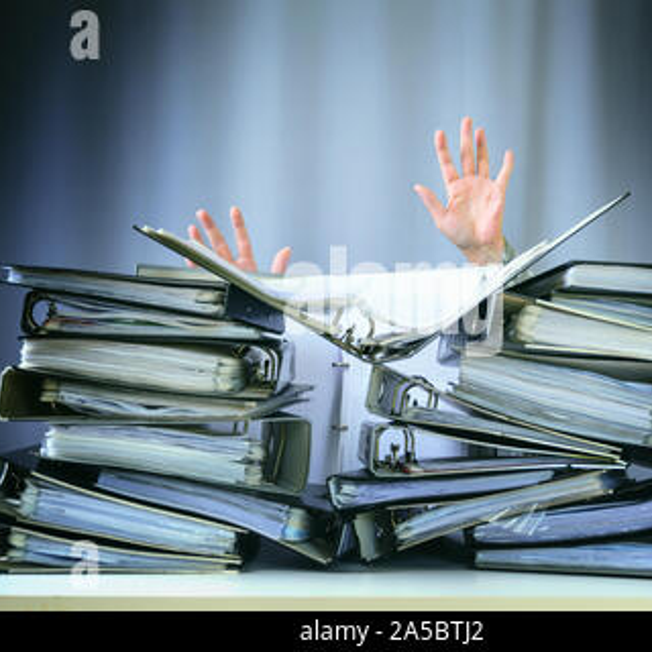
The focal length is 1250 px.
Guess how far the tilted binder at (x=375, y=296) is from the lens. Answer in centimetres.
122.4
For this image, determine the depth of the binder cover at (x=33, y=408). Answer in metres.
1.207
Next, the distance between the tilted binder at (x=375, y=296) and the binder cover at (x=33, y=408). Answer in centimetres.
34.9
